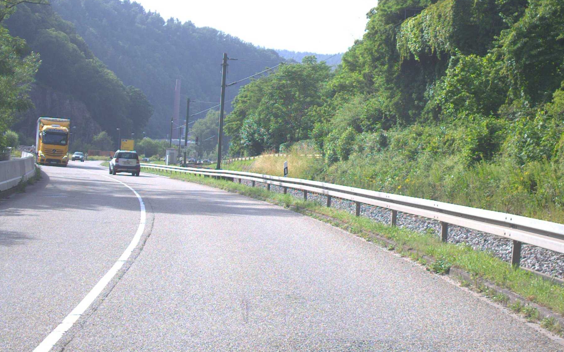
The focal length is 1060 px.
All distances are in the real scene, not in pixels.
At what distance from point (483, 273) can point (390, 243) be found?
5.53 meters

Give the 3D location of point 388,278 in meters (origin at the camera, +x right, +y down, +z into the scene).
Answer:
(1.33, 1.28, 13.37)

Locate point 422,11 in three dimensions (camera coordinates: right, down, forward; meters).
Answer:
(8.03, -9.37, 60.75)

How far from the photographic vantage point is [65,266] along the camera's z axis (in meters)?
14.2

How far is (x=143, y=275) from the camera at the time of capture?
13.2m

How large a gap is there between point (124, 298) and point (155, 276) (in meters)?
2.10

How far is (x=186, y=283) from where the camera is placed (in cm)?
1251

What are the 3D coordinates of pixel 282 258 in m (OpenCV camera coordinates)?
(0.01, 1.22, 15.81)

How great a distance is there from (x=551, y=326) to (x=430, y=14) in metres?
47.3

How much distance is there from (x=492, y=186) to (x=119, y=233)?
16319mm

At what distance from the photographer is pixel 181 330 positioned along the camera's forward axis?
30.5ft

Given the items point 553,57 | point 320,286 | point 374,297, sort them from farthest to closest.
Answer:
point 553,57 → point 320,286 → point 374,297

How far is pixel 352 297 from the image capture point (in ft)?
37.9

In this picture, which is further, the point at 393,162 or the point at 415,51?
the point at 415,51

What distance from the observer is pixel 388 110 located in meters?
68.2

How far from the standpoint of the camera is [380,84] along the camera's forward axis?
256 ft

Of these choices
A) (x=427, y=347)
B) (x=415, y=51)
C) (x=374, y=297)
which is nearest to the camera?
(x=427, y=347)

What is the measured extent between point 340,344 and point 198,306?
239 cm

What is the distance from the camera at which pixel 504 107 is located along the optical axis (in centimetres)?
4574

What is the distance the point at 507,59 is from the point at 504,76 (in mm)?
1647

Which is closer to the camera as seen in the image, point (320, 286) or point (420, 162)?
point (320, 286)

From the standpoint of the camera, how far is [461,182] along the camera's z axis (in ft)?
122

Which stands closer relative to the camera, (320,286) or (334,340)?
(334,340)
